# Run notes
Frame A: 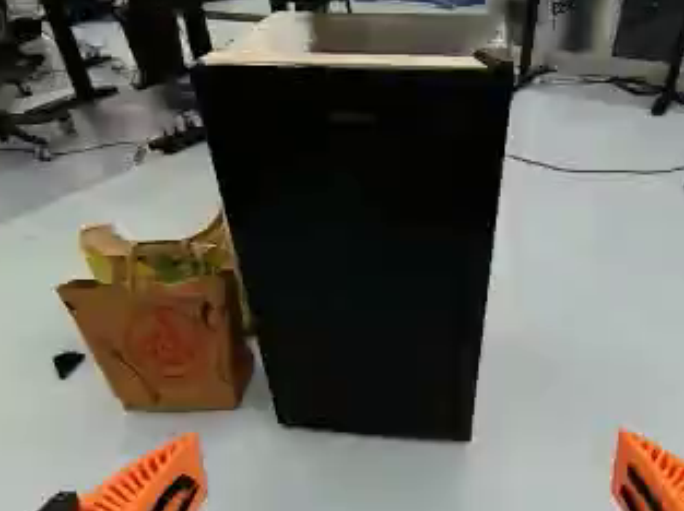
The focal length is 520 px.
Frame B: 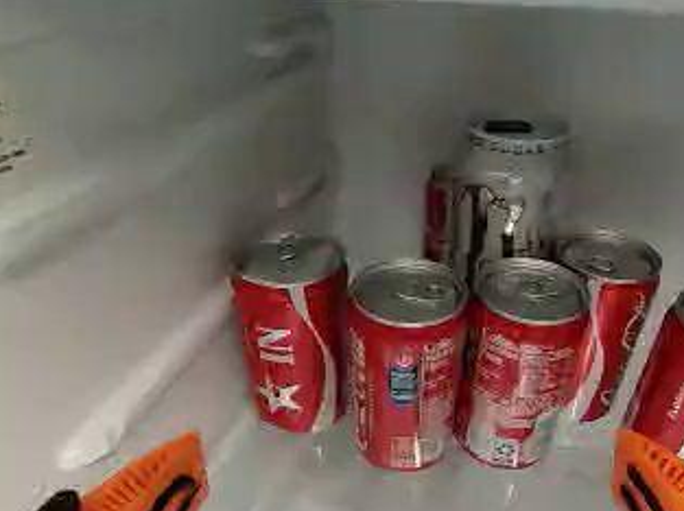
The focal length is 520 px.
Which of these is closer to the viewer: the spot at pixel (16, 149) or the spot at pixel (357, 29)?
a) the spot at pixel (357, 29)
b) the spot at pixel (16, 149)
b) the spot at pixel (16, 149)
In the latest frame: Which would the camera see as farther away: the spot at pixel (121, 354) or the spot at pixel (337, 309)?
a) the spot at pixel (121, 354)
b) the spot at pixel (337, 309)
b) the spot at pixel (337, 309)
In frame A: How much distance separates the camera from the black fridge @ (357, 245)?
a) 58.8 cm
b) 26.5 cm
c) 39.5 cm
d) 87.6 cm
d) 87.6 cm
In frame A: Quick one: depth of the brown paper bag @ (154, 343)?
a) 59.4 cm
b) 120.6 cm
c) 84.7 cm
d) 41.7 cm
b) 120.6 cm
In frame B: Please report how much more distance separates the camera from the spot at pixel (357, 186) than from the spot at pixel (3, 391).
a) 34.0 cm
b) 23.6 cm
b) 23.6 cm
